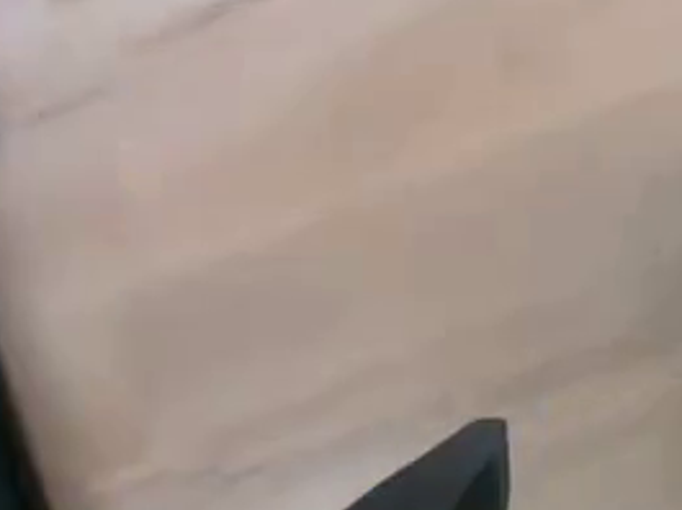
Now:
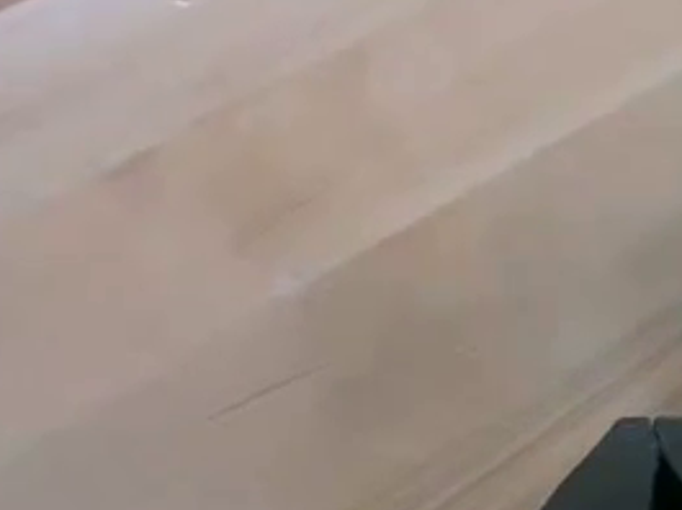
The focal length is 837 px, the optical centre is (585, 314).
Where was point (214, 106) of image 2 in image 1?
out of view
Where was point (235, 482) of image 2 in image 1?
out of view
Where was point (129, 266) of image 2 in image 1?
[649, 7]
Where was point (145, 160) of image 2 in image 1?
out of view
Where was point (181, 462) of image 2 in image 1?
[665, 162]
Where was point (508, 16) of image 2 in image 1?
out of view
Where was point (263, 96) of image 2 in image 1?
out of view
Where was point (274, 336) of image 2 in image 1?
out of view
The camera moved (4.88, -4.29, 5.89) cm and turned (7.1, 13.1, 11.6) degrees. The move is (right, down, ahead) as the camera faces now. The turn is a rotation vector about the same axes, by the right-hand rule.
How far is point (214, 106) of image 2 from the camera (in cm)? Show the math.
Match in image 1: out of view, so can't triangulate
Depth by eye: about 18.9 cm
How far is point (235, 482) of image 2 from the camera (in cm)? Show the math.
Match in image 1: out of view, so can't triangulate
Depth by eye: about 17.7 cm
